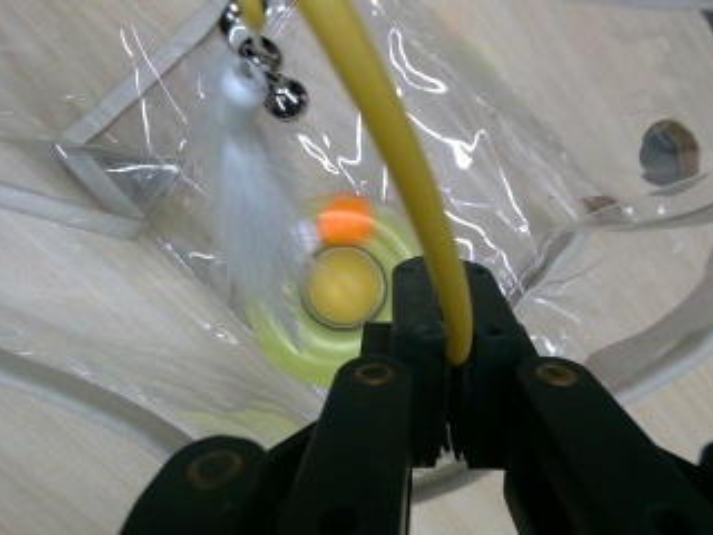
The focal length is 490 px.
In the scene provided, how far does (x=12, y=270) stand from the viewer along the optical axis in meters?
0.265

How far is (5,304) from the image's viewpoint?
0.869 ft

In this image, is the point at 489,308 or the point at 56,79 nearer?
the point at 489,308

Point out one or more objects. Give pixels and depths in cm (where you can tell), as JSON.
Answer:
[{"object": "white feather", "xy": [246, 210], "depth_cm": 27.1}, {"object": "yellow wand", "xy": [404, 168]}]

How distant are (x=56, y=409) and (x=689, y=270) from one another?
402 millimetres

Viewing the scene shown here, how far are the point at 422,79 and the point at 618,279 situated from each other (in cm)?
18.5

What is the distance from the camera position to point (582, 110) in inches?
11.85

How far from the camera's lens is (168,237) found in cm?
27.1

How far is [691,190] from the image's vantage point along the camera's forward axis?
319 mm

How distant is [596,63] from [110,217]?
0.305 meters

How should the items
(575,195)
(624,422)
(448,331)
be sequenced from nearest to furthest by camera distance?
(624,422) < (448,331) < (575,195)

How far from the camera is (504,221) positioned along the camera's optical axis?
297 millimetres

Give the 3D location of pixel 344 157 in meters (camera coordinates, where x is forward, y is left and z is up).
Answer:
(0.279, 0.006, 0.063)

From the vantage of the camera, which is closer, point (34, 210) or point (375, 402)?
point (375, 402)

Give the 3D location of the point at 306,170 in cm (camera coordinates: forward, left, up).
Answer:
(27.6, 2.8, 5.5)

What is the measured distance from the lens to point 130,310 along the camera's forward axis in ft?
0.889

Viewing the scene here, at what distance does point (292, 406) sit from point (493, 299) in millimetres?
219

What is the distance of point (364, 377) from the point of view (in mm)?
74
